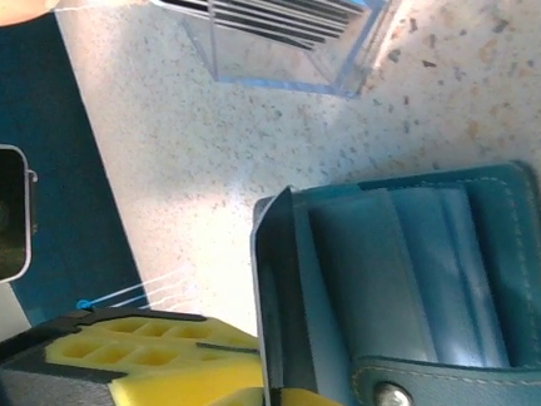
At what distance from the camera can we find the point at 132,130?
0.453 metres

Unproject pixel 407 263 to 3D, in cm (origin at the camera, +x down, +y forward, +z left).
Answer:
(1.4, 11.3, -3.2)

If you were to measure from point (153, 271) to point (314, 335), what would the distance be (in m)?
0.491

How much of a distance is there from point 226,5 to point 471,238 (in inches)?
2.80

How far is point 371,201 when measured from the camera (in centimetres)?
12.1

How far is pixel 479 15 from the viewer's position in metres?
0.103

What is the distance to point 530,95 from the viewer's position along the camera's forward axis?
0.098 meters

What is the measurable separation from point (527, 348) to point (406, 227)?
0.036m

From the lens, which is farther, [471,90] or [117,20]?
[117,20]

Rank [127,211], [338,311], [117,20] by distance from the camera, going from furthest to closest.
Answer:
[127,211] > [117,20] > [338,311]

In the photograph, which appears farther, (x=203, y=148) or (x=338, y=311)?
(x=203, y=148)

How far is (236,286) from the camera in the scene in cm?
30.9

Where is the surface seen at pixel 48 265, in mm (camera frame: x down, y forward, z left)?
(94, 730, 335)

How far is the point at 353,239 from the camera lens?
127 mm

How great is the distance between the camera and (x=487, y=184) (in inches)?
4.10

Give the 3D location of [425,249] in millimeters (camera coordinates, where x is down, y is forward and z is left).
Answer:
(11, 109, -35)

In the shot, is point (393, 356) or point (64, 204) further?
point (64, 204)

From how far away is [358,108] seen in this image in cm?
14.7

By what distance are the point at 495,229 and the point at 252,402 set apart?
6.2cm

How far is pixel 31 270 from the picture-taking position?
28.42 inches

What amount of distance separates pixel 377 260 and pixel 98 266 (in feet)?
2.325

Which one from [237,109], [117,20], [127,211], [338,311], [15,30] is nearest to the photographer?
[338,311]

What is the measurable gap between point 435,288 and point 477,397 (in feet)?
0.078
